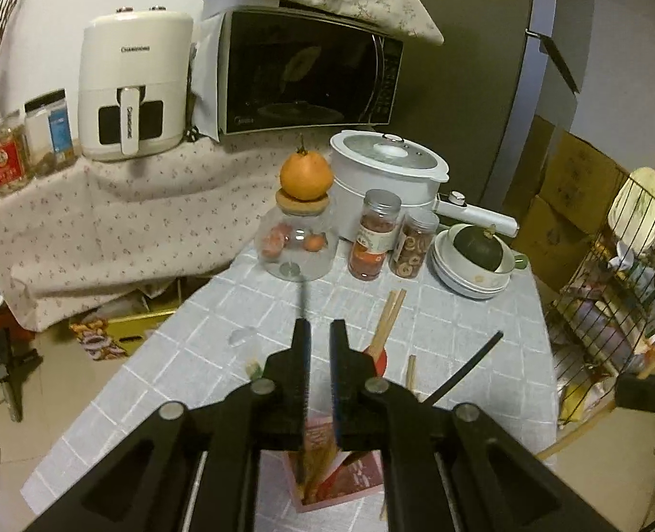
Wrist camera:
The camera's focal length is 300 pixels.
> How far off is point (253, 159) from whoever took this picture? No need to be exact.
approx. 58 cm
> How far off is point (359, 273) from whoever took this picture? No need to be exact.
approx. 49 cm
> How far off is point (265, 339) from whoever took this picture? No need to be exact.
approx. 38 cm
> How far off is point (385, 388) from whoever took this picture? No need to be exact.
approx. 7 cm
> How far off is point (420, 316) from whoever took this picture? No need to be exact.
approx. 45 cm
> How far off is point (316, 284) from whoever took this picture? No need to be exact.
approx. 48 cm
